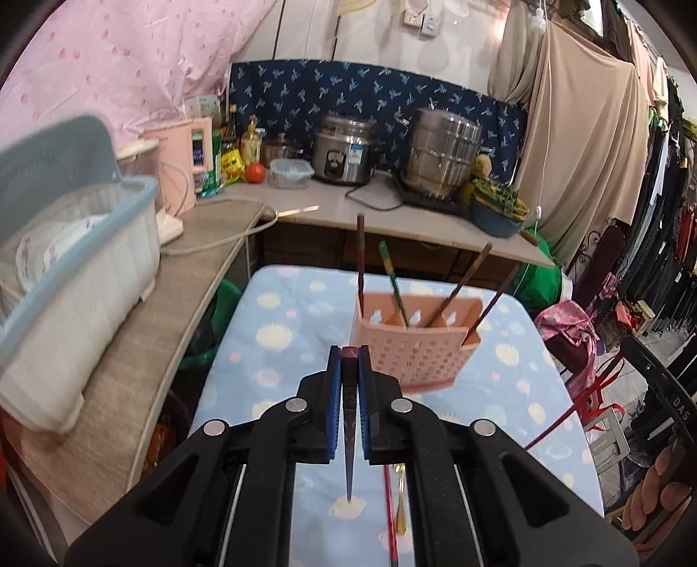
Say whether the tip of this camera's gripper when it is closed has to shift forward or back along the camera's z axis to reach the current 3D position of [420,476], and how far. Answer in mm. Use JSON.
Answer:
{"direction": "back", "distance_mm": 84}

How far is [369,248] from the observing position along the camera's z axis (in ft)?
2.919

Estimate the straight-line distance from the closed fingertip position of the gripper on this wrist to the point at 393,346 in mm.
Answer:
197

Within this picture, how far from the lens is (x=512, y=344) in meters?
0.493

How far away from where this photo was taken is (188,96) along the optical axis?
71.8 centimetres

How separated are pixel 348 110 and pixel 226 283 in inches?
35.30

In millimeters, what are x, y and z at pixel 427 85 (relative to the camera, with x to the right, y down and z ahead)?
(347, -882, 925)

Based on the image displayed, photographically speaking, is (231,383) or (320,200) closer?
(231,383)

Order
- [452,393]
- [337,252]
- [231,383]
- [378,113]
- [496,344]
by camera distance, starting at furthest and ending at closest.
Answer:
[378,113] > [337,252] > [496,344] > [452,393] > [231,383]

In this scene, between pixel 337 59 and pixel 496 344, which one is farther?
pixel 337 59

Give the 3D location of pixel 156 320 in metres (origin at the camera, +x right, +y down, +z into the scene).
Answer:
(-0.295, 0.057, 0.330)

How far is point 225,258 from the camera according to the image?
0.477 m

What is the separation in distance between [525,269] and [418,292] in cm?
74.0

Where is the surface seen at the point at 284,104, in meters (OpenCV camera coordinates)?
(-0.298, -0.816, 0.999)

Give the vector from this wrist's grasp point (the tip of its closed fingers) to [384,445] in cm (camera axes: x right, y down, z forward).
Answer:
(1.0, 1.0, -6.6)

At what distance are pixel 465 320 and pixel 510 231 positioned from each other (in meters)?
0.689

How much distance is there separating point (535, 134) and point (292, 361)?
4.484 ft

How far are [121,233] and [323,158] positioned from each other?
794 mm

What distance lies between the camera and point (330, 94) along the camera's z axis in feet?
3.179

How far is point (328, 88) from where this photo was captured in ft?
3.120

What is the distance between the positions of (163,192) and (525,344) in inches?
36.48

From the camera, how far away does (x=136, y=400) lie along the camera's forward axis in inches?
8.95

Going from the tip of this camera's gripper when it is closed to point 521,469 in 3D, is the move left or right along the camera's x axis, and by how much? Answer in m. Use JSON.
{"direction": "right", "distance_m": 0.043}

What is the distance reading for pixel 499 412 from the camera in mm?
359

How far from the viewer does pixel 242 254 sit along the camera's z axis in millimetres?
758

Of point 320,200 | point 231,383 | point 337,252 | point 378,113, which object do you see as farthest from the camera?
point 378,113

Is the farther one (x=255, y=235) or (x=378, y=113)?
(x=378, y=113)
